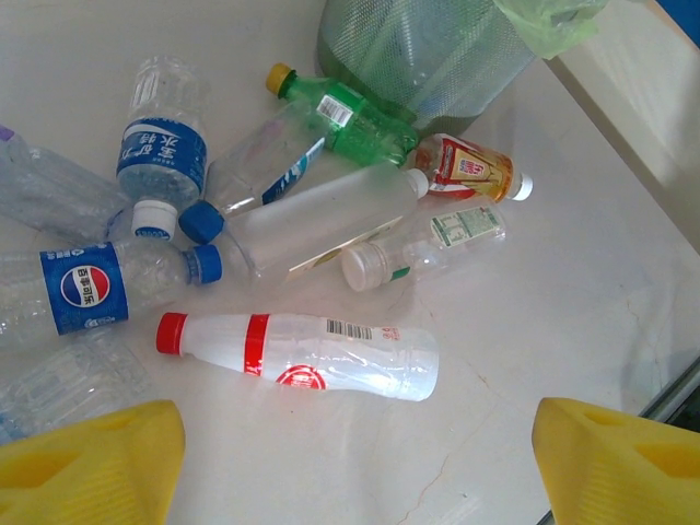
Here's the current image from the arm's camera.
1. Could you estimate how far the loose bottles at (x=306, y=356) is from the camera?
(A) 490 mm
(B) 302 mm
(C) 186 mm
(B)
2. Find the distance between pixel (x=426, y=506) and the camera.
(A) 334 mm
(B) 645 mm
(A)
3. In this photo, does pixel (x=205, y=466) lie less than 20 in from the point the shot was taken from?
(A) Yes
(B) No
(A)
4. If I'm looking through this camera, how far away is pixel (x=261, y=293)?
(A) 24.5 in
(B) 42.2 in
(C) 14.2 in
(C)
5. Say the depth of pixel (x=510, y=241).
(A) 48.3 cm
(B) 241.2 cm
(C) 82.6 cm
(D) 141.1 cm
(A)
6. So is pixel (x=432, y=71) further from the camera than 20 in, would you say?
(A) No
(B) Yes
(A)
